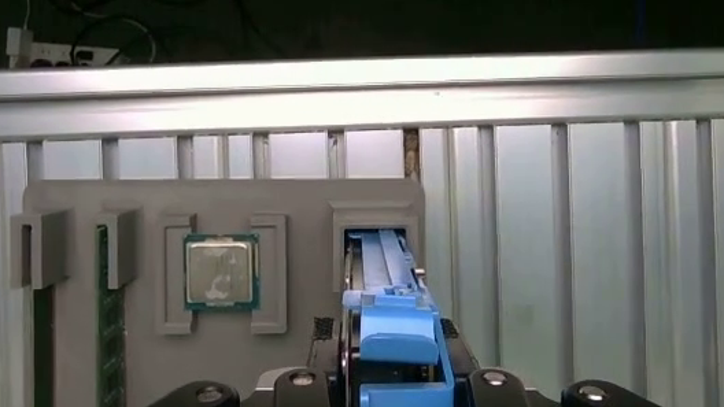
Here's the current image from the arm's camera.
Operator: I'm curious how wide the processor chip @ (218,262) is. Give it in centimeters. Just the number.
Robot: 3.5
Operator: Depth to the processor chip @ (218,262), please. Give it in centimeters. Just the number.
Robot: 26.7
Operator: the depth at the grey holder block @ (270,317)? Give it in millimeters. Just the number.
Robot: 269
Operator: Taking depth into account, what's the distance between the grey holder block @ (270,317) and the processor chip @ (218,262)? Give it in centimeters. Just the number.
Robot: 3.8
